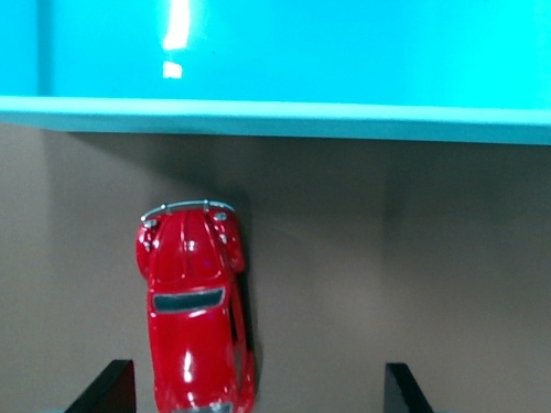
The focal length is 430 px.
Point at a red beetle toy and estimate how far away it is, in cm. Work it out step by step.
Position in the image: (195, 321)
Opposite edges: (147, 328), (245, 315)
Apparent size = √((245 − 147)² + (328 − 315)²) = 99 px
Real size ≈ 4.4 cm
Depth = focal length × real size ÷ apparent size = 430 × 4.4 ÷ 99 = 19.1 cm
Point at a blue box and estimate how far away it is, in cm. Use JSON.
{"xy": [377, 117], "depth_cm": 11.4}
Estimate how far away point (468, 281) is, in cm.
22.3
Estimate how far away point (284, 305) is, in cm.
21.6
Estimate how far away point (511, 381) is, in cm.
22.8
